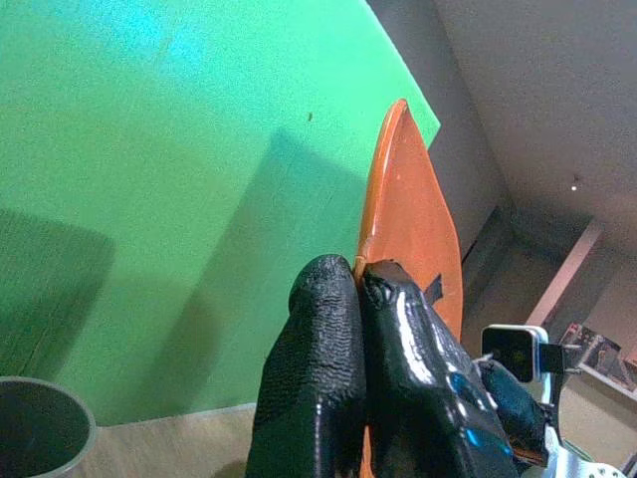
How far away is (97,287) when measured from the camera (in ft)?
1.048

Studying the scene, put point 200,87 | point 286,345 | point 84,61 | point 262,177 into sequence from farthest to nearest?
point 262,177 → point 200,87 → point 84,61 → point 286,345

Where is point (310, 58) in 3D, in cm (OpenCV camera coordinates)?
(-1.1, -17.1, 38.0)

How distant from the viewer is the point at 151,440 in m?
0.409

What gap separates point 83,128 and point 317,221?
0.283 metres

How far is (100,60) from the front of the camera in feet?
0.838

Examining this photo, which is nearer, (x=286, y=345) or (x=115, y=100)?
(x=286, y=345)

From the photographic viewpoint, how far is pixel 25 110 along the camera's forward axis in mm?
239

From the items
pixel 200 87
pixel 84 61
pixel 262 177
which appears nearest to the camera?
pixel 84 61

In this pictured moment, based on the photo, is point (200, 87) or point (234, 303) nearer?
point (200, 87)

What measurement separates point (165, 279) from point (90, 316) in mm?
67

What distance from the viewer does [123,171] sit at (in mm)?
296

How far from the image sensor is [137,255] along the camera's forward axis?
33.4 centimetres

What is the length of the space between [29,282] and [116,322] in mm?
83

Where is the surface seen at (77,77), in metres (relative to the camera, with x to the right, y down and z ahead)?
(-0.153, -0.102, 0.250)

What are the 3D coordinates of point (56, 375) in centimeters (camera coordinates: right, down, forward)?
(-21.6, 11.0, 32.6)

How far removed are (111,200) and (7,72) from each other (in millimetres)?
100

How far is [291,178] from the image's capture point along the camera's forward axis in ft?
1.422

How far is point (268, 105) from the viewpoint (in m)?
0.367

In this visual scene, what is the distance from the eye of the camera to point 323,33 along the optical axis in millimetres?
379

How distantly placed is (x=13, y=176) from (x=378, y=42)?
366mm

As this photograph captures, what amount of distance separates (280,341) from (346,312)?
12 mm
